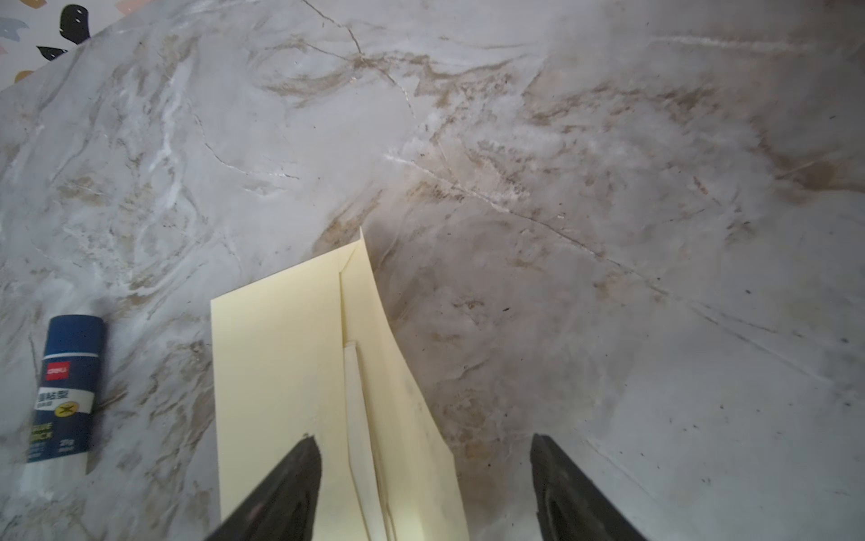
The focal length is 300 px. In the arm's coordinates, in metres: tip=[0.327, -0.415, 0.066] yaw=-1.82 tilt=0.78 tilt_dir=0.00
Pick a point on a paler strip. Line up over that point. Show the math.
Paler strip: at (358, 411)
Where the gripper would land: (449, 432)
Error right in the picture ≈ -0.045 m
Error up in the picture ≈ 0.008 m
Picture right, in the arm's axes = (cos(yaw), sin(yaw)) = (cos(-1.82), sin(-1.82)) = (-0.247, -0.969)
Picture up, in the arm's axes = (-sin(yaw), cos(yaw)) = (0.969, -0.247)
Move = error right × picture right + error up × picture up = -0.045 × (-0.247, -0.969) + 0.008 × (0.969, -0.247) = (0.019, 0.042) m
New position = tip + move = (0.327, -0.415) + (0.019, 0.042) = (0.346, -0.373) m
Length of the move = √(0.019² + 0.042²) = 0.046 m
Lined up before the move (within 0.02 m)? 0.046 ≥ 0.02, so no
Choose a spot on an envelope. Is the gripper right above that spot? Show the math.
Envelope: at (280, 374)
Where the gripper would land: (449, 432)
Error right in the picture ≈ -0.095 m
Error up in the picture ≈ 0.025 m
Picture right, in the arm's axes = (cos(yaw), sin(yaw)) = (cos(-1.82), sin(-1.82)) = (-0.247, -0.969)
Picture up, in the arm's axes = (-sin(yaw), cos(yaw)) = (0.969, -0.247)
Move = error right × picture right + error up × picture up = -0.095 × (-0.247, -0.969) + 0.025 × (0.969, -0.247) = (0.048, 0.086) m
New position = tip + move = (0.327, -0.415) + (0.048, 0.086) = (0.375, -0.329) m
Length of the move = √(0.048² + 0.086²) = 0.098 m
Lined up (within 0.02 m)? 0.098 ≥ 0.02, so no
